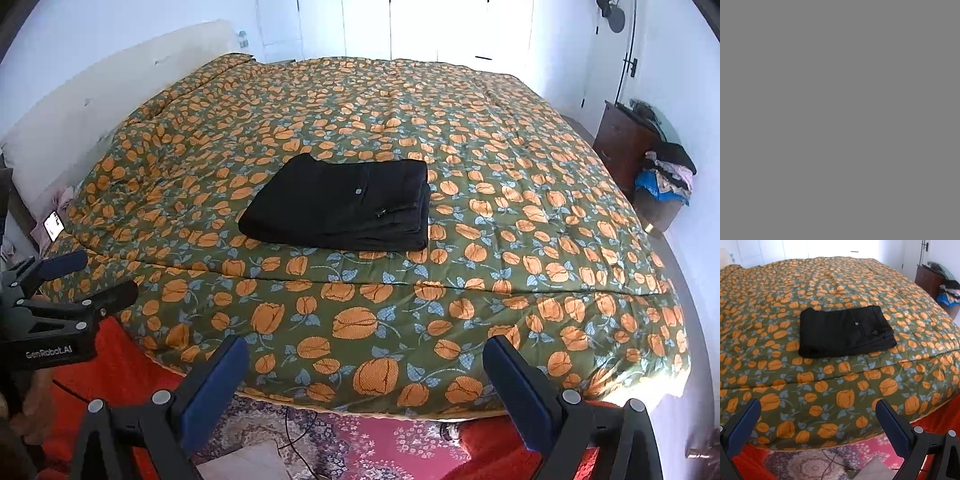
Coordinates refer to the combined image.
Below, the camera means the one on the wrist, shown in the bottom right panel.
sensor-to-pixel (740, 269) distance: 98cm
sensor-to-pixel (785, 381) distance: 35cm
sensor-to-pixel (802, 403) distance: 31cm
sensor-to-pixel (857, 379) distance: 36cm
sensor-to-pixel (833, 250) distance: 179cm
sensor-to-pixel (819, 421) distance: 29cm
